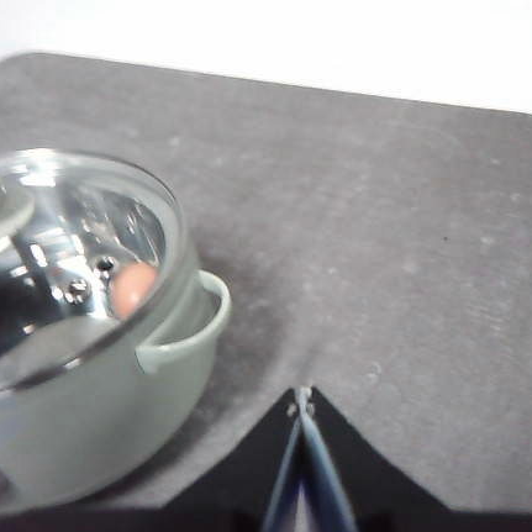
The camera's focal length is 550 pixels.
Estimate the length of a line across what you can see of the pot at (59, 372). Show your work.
Physical size ≈ 24.7 cm
Edges: (64, 152), (64, 500)
Size in the image = 500 − 152 = 348 px
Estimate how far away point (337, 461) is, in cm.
9.3
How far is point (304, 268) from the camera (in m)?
0.536
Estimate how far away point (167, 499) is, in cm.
37.7
